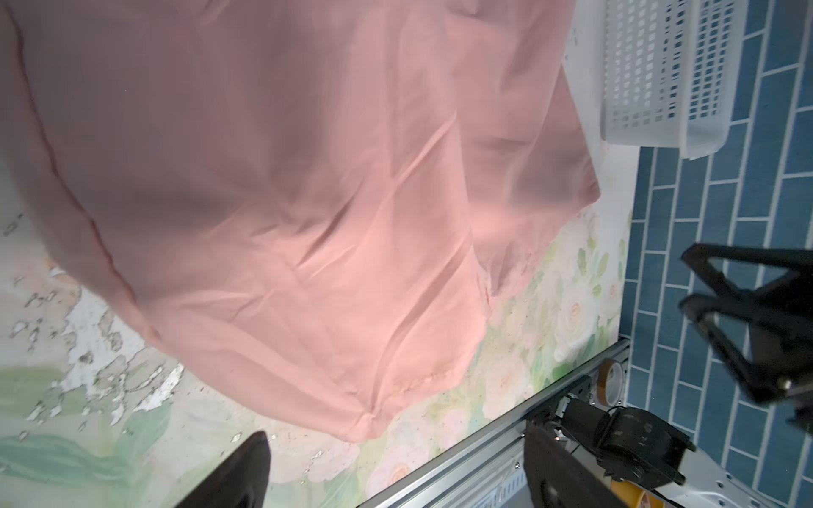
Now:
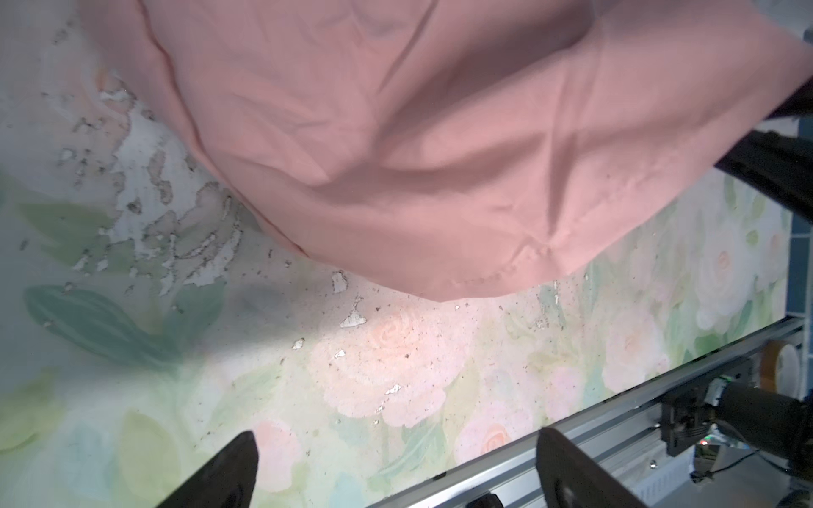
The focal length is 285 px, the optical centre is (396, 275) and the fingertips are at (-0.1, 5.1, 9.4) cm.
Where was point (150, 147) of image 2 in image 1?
[101, 307]
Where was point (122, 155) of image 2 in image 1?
[74, 318]
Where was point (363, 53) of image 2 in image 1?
[289, 245]
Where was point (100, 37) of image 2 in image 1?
[55, 236]
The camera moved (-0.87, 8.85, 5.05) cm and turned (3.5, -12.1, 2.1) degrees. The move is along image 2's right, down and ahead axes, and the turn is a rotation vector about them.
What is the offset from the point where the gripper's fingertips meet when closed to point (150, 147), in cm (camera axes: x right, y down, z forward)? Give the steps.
Same point in image 1: (101, 307)
Lens distortion: small
With the camera's turn undone = (101, 307) rotated by (-3.5, 12.1, -2.1) degrees = (204, 326)
Shift in y = 326 − 147 = 179 px
Pixels from centre = 326 − 275 = 51 px
Depth = (focal length × move down − pixels from centre × move ahead) / shift = (285 × 8.85 − 51 × 5.05) / 179 = (2522.25 − 257.55) / 179 = 2264.7 / 179 = 12.7 cm
Right of the camera ≈ -10.9 cm
Down from the camera ≈ -5.3 cm
Offset = (right, down, depth) − fingertips = (-10.9, -5.3, 12.7) − (-0.1, 5.1, 9.4) = (-10.8, -10.4, 3.3) cm
Is that point where the fingertips would close? no
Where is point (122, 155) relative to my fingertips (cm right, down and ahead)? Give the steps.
Same point in image 1: (74, 318)
Lens distortion: small
With the camera's turn undone = (74, 318) rotated by (-3.5, 12.1, -2.1) degrees = (185, 336)
Shift in y = 336 − 155 = 181 px
Pixels from centre = 336 − 275 = 61 px
Depth = (focal length × move down − pixels from centre × move ahead) / shift = (285 × 8.85 − 61 × 5.05) / 181 = (2522.25 − 308.05) / 181 = 2214.2 / 181 = 12.2 cm
Right of the camera ≈ -11.7 cm
Down from the camera ≈ -4.9 cm
Offset = (right, down, depth) − fingertips = (-11.7, -4.9, 12.2) − (-0.1, 5.1, 9.4) = (-11.6, -10.0, 2.8) cm
Is that point where the fingertips would close? no
